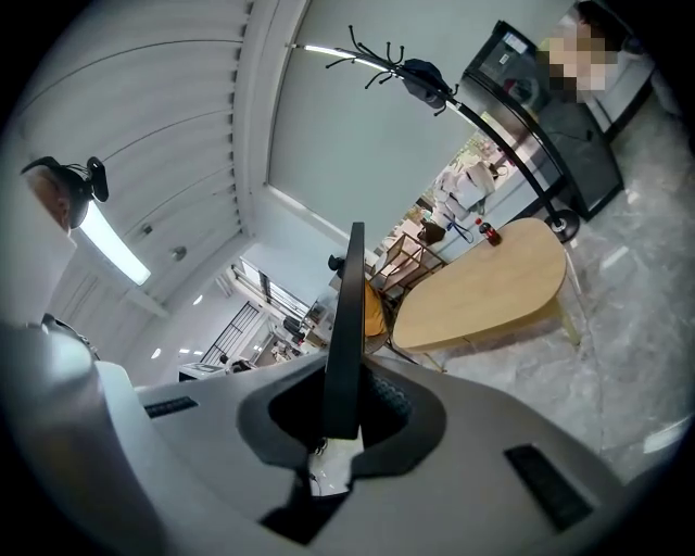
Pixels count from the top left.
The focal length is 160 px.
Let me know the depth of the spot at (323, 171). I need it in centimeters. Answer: ~165.7 cm.
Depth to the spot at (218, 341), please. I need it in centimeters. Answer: ~522.3 cm.
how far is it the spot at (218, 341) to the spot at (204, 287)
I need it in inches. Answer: ~192.8 in.
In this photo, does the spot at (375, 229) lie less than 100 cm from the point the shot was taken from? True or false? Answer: False.
